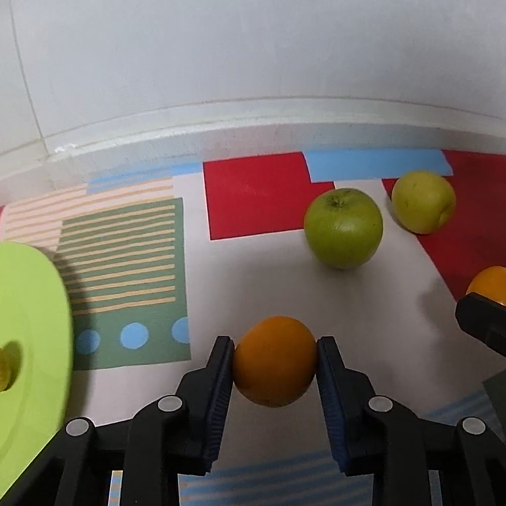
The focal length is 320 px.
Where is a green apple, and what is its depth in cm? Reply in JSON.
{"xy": [342, 223], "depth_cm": 17.4}
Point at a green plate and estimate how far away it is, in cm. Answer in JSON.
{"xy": [11, 292], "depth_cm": 16.2}
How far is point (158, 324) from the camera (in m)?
0.170
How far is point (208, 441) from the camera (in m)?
0.070
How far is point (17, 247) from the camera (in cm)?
17.8
